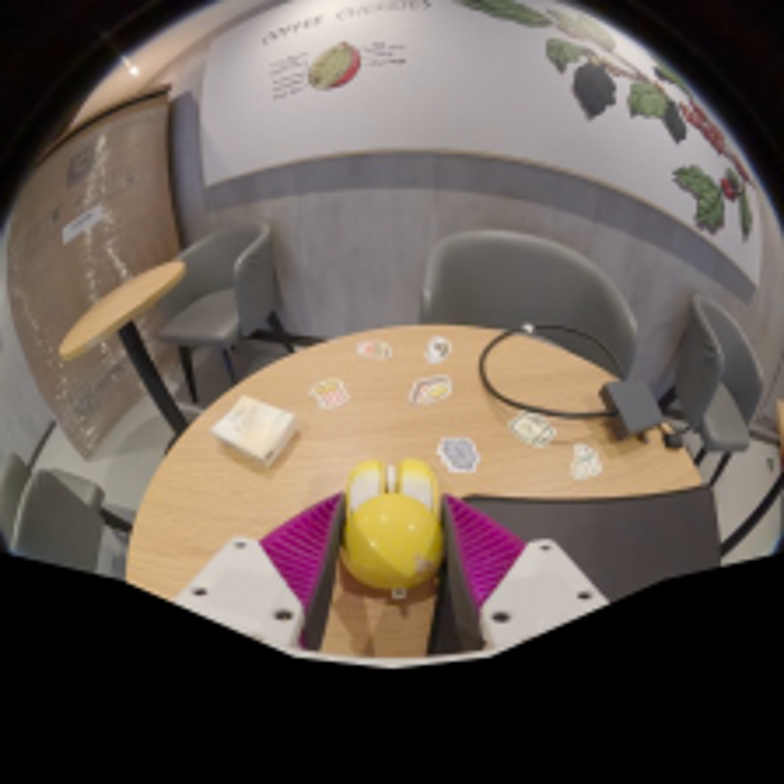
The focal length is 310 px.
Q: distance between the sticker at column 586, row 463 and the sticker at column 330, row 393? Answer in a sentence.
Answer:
My estimate is 24.4 cm.
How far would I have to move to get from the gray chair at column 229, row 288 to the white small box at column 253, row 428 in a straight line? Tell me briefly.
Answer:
Roughly 151.9 cm.
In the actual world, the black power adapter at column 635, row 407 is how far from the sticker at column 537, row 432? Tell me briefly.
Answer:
Just about 10.7 cm.
